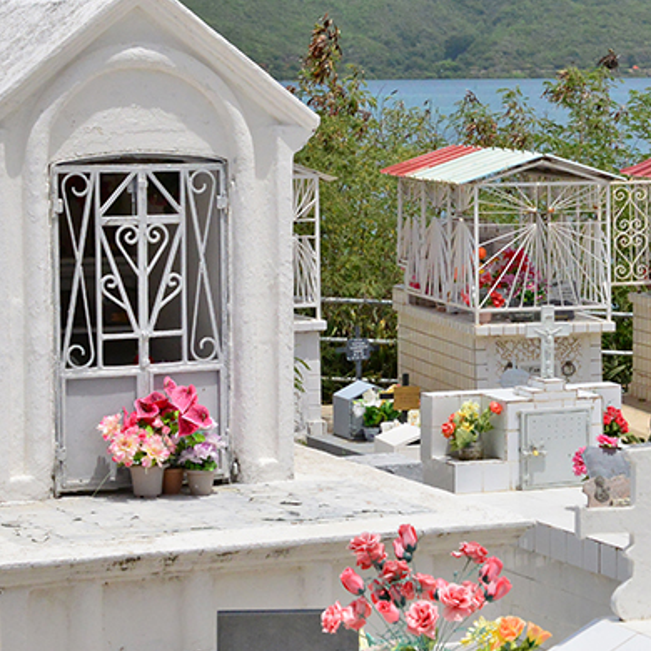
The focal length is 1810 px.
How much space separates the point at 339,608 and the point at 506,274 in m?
13.4

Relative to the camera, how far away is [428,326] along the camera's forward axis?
67.0 ft

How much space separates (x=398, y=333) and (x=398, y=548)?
1471cm

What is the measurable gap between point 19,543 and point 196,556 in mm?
866

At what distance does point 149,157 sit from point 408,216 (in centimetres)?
1185

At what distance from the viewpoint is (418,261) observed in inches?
831

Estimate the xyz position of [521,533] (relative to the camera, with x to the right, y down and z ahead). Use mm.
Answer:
(1061, 1124, 9803)

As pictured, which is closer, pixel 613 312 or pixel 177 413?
pixel 177 413

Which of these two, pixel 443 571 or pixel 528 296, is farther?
pixel 528 296

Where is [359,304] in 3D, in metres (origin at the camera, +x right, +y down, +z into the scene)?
(0.44, -0.27, 23.45)

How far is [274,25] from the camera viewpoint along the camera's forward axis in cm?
7429

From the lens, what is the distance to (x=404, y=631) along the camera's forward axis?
22.5 ft

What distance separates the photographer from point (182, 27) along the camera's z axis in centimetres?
1000

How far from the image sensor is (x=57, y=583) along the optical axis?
28.5 feet

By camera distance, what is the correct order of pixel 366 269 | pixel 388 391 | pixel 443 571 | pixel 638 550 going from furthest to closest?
pixel 366 269 > pixel 388 391 > pixel 443 571 > pixel 638 550

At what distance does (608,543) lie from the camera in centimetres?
1007

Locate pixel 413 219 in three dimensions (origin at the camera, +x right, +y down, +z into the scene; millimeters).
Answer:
(1041, -1259, 21527)

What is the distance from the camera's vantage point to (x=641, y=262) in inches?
864

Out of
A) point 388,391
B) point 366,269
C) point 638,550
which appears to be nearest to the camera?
point 638,550

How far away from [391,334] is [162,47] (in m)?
13.5

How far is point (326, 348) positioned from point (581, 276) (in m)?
4.07

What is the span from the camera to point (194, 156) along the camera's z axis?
10211 mm

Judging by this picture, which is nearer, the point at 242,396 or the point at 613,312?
the point at 242,396
